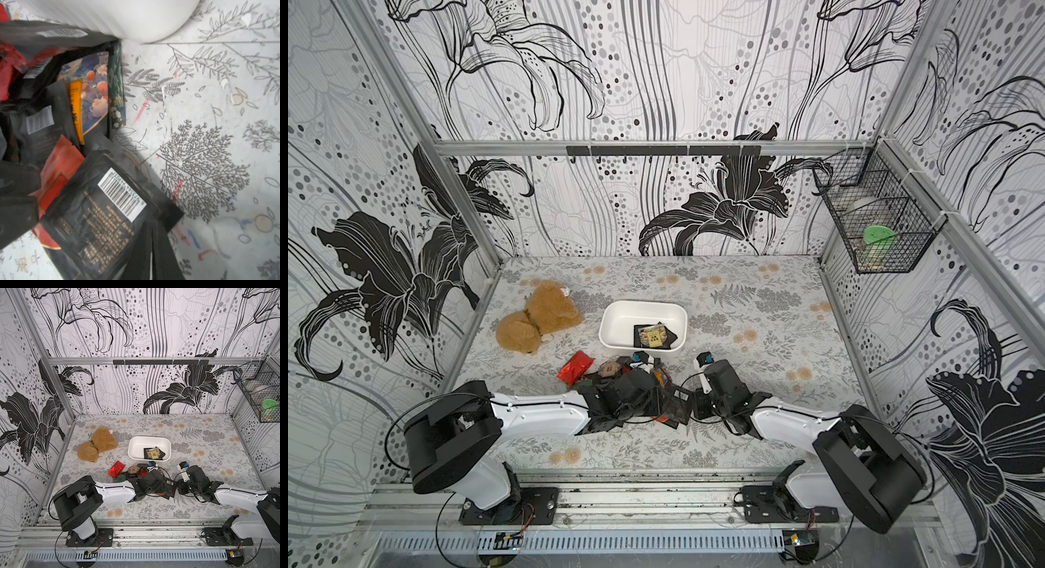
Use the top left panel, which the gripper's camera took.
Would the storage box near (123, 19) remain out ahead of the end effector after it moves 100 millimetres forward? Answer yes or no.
no
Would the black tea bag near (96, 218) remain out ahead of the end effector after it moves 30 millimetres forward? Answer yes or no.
no
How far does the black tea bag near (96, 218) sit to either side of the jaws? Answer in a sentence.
Measured sideways from the fingers, the position of the black tea bag near (96, 218) is 4.0 centimetres left.
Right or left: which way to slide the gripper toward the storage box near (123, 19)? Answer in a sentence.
From the hand's current position, the storage box near (123, 19) is to the left.
